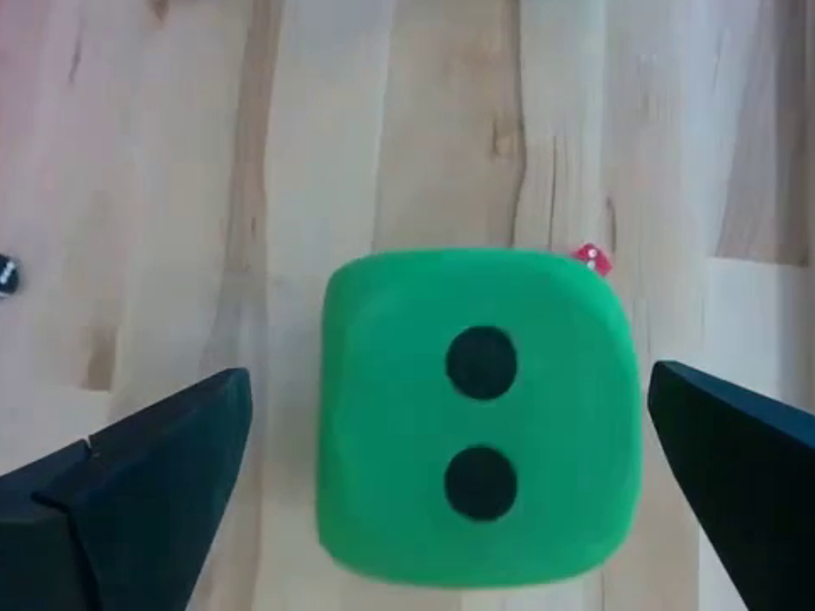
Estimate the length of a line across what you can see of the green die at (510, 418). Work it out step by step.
Physical size ≈ 7.4 cm
Edges: (321, 418), (639, 418)
Size in pixels = 639 - 321 = 318 px
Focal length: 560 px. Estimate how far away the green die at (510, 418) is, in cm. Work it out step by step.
Depth = focal length × physical size / size in pixels = 560 × 7.4 / 318 = 13.0 cm
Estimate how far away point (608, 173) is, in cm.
22.0
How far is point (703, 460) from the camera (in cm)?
9.1
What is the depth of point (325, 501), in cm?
12.7
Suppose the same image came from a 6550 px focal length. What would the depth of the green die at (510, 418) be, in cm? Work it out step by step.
Depth = focal length × physical size / size in pixels = 6550 × 7.4 / 318 = 152.4 cm
